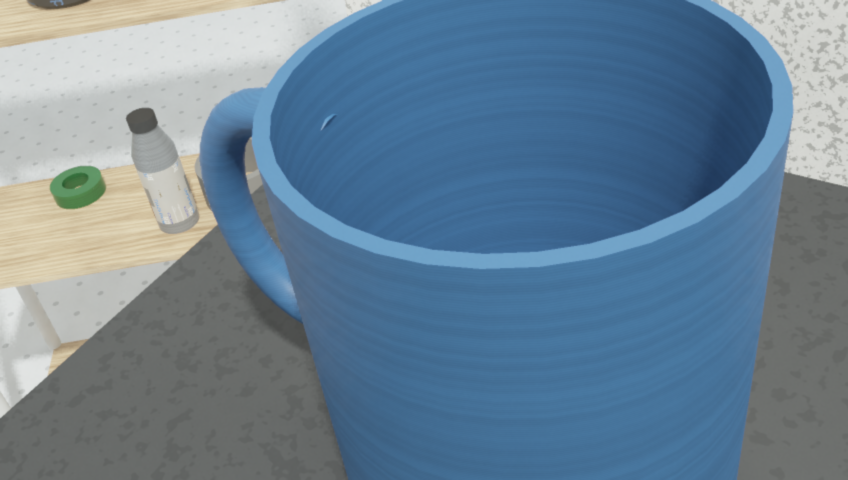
Seen from the camera, the spot at pixel 670,106 lies at a depth of 195 mm.
Between the spot at pixel 308,63 and the spot at pixel 147,464, the one lying at greater depth is the spot at pixel 147,464.
The spot at pixel 777,202 and the spot at pixel 173,469 differ in depth, and the closer of them is the spot at pixel 777,202.
Looking through the camera, the mug at 519,175 is about 225 mm away.
The camera is separated from the spot at pixel 596,93 by 205 mm.
The depth of the spot at pixel 813,466 is 214 mm.
